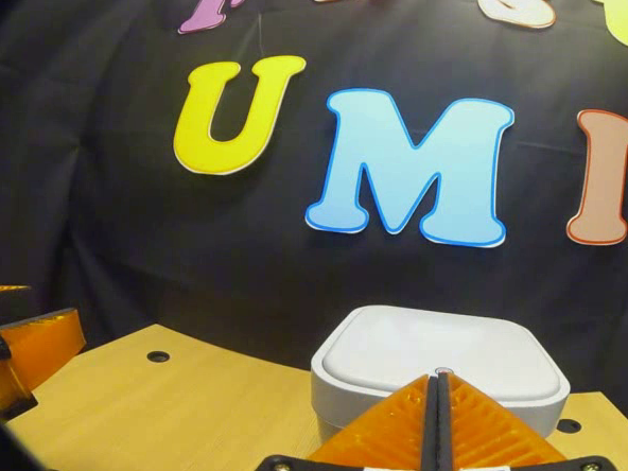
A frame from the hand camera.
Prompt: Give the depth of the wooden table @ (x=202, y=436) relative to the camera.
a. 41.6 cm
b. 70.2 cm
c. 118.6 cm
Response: a. 41.6 cm

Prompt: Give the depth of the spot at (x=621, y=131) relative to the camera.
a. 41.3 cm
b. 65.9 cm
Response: a. 41.3 cm

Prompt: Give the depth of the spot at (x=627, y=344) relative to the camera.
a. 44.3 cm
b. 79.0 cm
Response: a. 44.3 cm

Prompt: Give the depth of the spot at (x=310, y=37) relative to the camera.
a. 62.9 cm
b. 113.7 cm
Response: a. 62.9 cm

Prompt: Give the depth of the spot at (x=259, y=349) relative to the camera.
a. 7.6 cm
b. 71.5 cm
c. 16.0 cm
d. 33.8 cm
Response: b. 71.5 cm

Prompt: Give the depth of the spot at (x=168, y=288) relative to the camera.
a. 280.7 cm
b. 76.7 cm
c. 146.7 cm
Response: b. 76.7 cm

